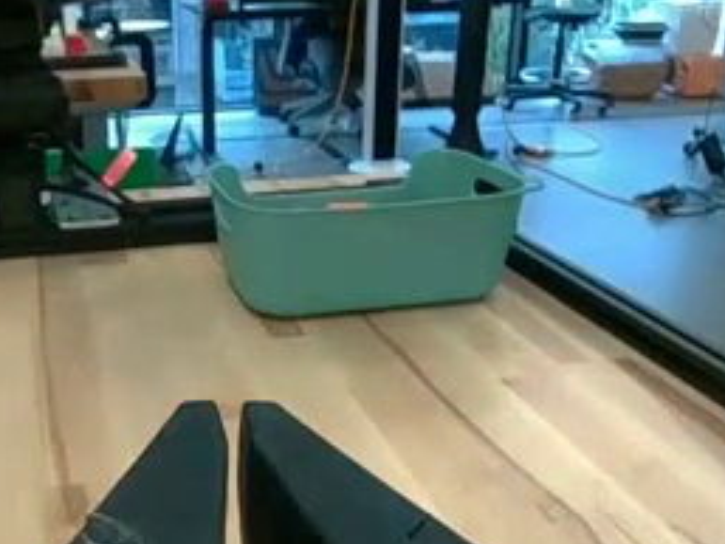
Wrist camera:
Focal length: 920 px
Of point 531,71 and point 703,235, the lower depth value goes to point 703,235.
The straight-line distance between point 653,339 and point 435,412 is 16.1 cm.
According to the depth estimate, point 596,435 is 49.4 cm from the camera.
